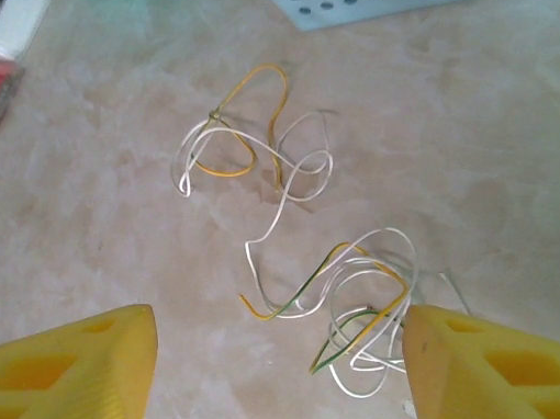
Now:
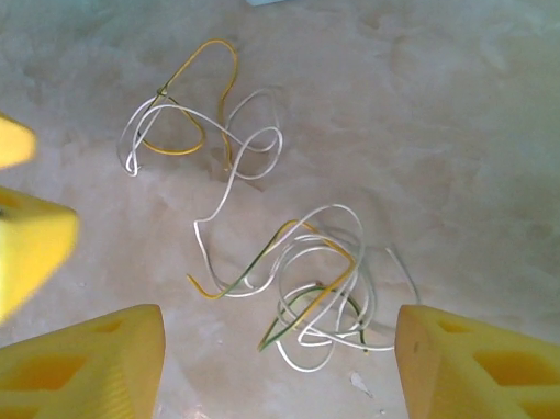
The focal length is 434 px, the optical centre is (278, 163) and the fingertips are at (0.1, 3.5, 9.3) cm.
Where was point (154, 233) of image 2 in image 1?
[205, 252]
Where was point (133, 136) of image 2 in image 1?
[186, 158]
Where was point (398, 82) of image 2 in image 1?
[449, 105]
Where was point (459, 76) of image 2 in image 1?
[514, 98]
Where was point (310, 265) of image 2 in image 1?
[361, 289]
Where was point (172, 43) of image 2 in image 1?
[224, 68]
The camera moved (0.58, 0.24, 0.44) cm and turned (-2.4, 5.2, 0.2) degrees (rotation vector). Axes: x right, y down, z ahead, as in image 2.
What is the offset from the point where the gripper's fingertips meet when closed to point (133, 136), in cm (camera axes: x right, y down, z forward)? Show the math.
Match in image 1: (186, 158)
Lens distortion: small
With the camera's turn undone = (186, 158) rotated by (2.4, -5.2, -0.2) degrees = (144, 140)
Shift in x = 144 - 133 = 11 px
Pixels from centre = 144 - 278 = -134 px
Depth = (focal length * move right - pixels from centre * move ahead) / shift = (434 * 0.58 - (-134) * 0.44) / 11 = (251.72 - (-58.96)) / 11 = 310.68 / 11 = 28.2 cm
Right of the camera = (x - centre x) * depth / focal length = (133 - 278) * 28.2 / 434 = -9.4 cm
Down from the camera = (y - centre y) * depth / focal length = (136 - 163) * 28.2 / 434 = -1.8 cm
Offset = (right, down, depth) - fingertips = (-9.4, -1.8, 28.2) - (0.1, 3.5, 9.3) = (-9.5, -5.3, 18.9) cm
Between the fingers? no
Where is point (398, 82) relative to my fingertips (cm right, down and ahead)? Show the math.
Match in image 1: (449, 105)
Lens distortion: small
With the camera's turn undone = (449, 105) rotated by (2.4, -5.2, -0.2) degrees = (406, 88)
Shift in x = 406 - 398 = 8 px, too small to triangulate
Depth by eye: about 22.5 cm
Right of the camera = (x - centre x) * depth / focal length = (398 - 278) * 22.5 / 434 = 6.2 cm
Down from the camera = (y - centre y) * depth / focal length = (82 - 163) * 22.5 / 434 = -4.2 cm
Offset = (right, down, depth) - fingertips = (6.2, -4.2, 22.5) - (0.1, 3.5, 9.3) = (6.1, -7.7, 13.2) cm
Between the fingers? no
